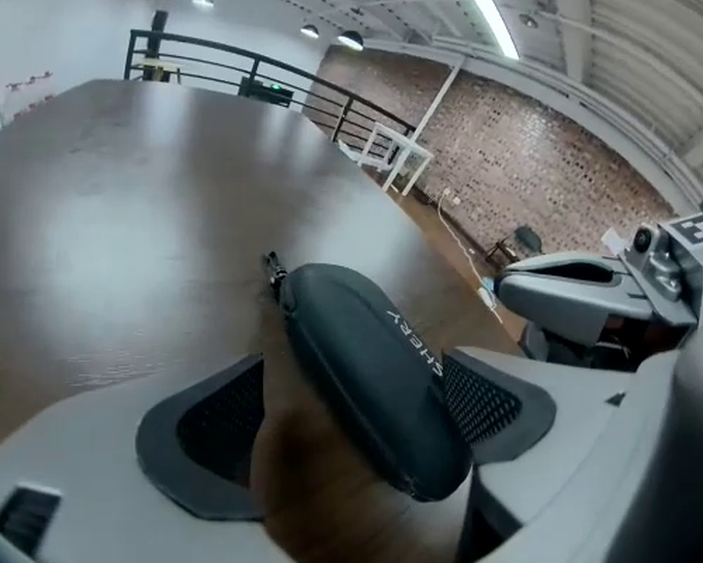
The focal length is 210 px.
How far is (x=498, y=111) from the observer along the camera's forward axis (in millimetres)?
2181

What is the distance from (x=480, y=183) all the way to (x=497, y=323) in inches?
133.56

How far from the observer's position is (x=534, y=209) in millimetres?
2250

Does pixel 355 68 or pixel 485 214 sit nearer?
pixel 485 214

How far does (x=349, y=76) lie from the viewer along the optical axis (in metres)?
4.157

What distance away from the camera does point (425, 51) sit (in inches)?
99.61

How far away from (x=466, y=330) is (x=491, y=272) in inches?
117.52

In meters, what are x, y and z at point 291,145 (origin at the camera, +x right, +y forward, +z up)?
(-0.136, 0.401, 0.298)

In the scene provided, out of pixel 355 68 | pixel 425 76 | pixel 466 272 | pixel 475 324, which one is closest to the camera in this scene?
pixel 475 324

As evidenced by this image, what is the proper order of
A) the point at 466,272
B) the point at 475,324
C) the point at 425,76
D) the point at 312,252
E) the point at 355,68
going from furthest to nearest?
the point at 355,68 → the point at 425,76 → the point at 466,272 → the point at 475,324 → the point at 312,252

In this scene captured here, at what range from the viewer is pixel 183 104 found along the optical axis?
0.318 m

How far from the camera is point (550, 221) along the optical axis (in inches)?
84.23

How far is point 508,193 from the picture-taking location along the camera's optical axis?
2.472 metres

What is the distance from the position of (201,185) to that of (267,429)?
0.837 feet

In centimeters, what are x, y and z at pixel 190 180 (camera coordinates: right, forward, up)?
(-19.6, 20.0, 11.3)

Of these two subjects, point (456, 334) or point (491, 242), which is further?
point (491, 242)

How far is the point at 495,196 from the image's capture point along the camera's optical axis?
2620 millimetres

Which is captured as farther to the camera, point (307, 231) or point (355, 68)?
point (355, 68)

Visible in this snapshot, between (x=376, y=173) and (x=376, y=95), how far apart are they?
8.287 feet

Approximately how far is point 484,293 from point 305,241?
241.2 centimetres

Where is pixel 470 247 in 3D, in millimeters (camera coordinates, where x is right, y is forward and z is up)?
(1796, 2915, 477)

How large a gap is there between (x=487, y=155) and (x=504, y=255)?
155.9 cm

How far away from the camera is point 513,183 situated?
237.5 cm
